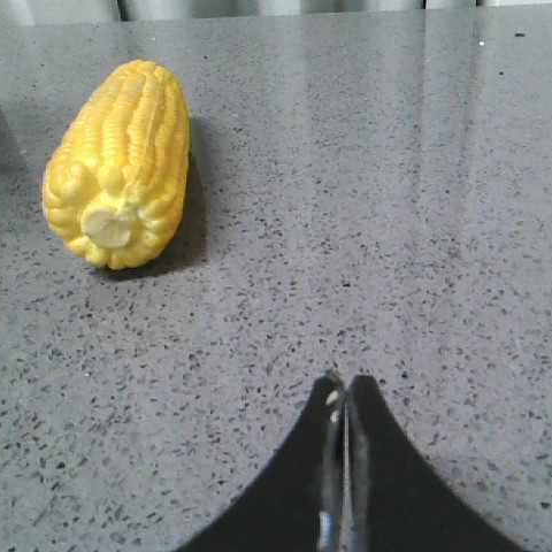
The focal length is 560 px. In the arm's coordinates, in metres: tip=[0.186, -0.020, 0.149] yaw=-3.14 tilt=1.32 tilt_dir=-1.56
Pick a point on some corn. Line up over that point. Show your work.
Corn: at (117, 167)
Going straight down, the gripper lands at: (355, 525)
Offset right in the picture ≈ -0.078 m
Offset up in the picture ≈ 0.107 m
Picture right, in the arm's axes = (cos(yaw), sin(yaw)) = (cos(-3.14), sin(-3.14)) = (-1.000, -0.002)
Picture up, in the arm's axes = (-sin(yaw), cos(yaw)) = (0.002, -1.000)
Move = offset right · picture right + offset up · picture up = -0.078 · (-1.000, -0.002) + 0.107 · (0.002, -1.000) = (0.078, -0.107) m
New position = tip + move = (0.186, -0.020) + (0.078, -0.107) = (0.264, -0.127) m
Length of the move = √(0.078² + (-0.107)²) = 0.132 m
Already lined up (within 0.02 m)? 0.132 ≥ 0.02, so no
